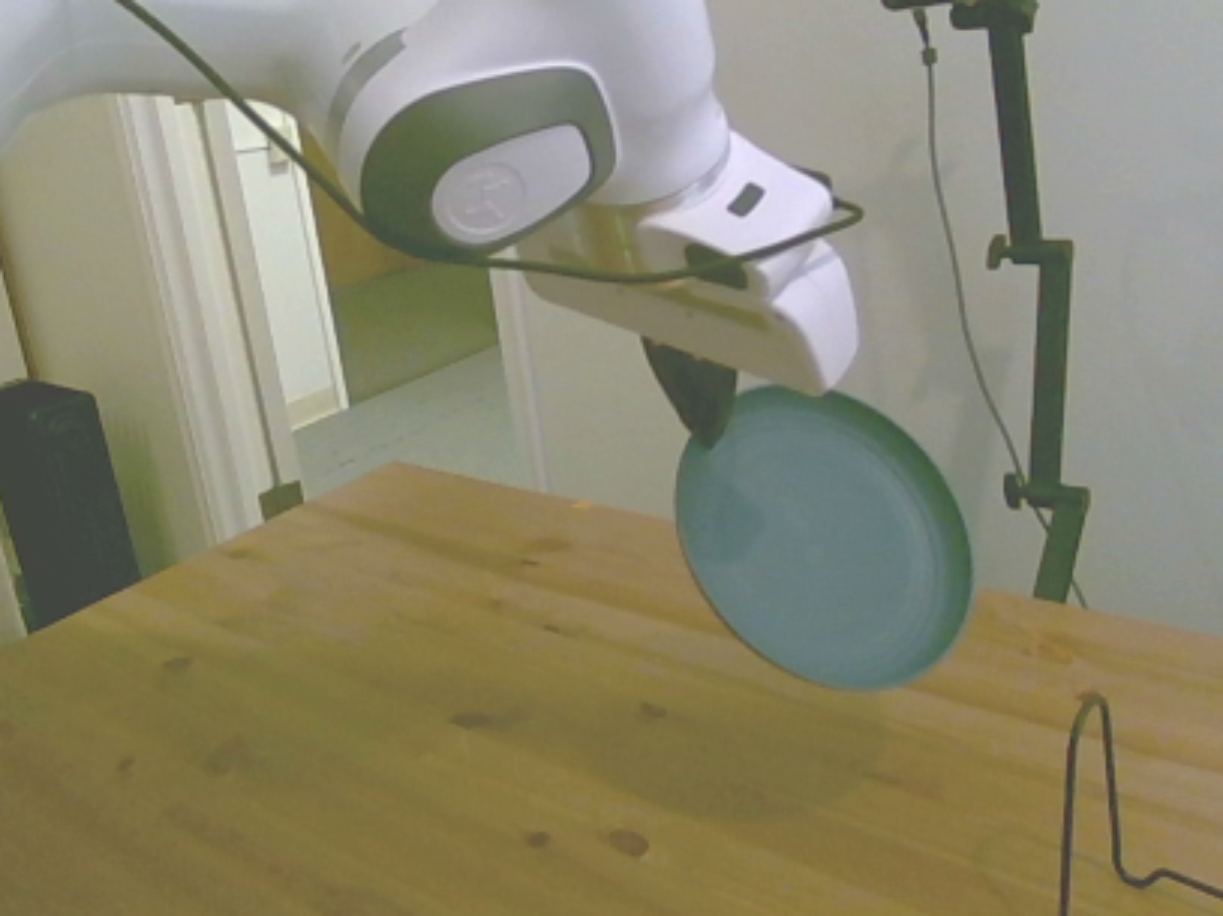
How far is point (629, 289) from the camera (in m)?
0.623
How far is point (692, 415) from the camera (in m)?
0.689
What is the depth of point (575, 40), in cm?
47.1
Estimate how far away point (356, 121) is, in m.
0.474
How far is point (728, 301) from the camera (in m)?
0.582
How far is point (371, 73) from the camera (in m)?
0.478
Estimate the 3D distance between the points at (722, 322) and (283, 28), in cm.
25.2
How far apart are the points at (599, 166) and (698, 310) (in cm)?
13.1
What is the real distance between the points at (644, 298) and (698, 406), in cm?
9.0
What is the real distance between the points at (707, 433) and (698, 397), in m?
0.033
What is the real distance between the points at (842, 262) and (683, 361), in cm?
12.6
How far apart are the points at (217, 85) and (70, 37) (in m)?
0.075
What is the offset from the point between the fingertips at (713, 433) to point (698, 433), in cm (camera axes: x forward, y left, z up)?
-1.2, 1.0, 0.1
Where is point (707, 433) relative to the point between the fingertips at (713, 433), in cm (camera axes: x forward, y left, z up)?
-1.9, 0.6, 0.2
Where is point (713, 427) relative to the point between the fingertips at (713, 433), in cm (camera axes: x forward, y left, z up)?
-2.8, 0.3, 0.6
